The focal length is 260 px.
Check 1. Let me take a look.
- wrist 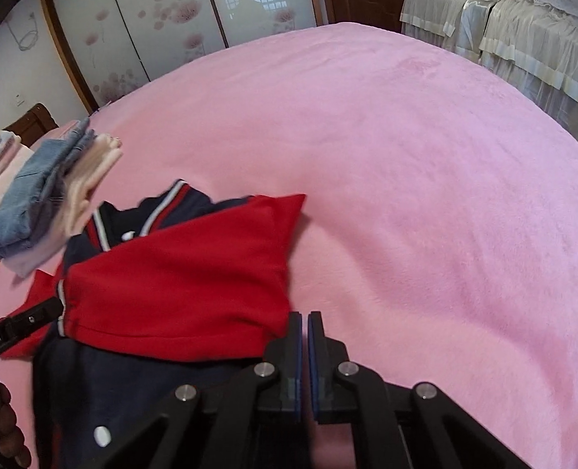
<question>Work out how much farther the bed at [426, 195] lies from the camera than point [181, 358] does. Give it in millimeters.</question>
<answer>42</answer>
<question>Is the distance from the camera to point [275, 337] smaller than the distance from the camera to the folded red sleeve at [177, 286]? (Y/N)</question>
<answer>Y.</answer>
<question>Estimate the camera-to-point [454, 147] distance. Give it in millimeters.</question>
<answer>194</answer>
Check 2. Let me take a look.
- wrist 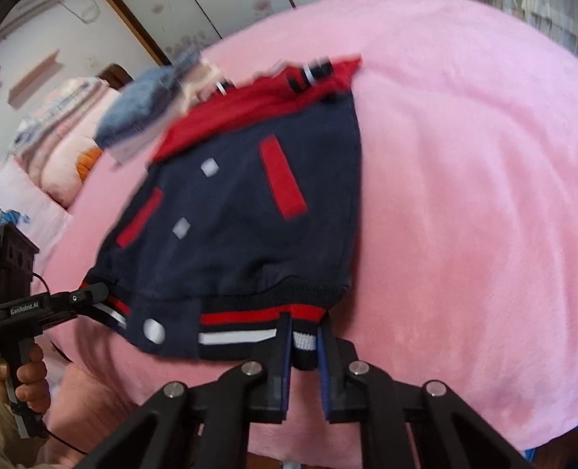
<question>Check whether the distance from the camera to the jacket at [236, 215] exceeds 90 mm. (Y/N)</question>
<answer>Y.</answer>
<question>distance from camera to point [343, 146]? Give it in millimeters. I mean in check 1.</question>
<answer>229</answer>
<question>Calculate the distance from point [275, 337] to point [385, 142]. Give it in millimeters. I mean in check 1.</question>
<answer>197</answer>
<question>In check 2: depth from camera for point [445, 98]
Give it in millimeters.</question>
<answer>177</answer>
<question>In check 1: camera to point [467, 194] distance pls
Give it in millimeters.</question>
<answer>159</answer>
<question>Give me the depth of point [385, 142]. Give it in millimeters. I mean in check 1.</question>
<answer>218</answer>
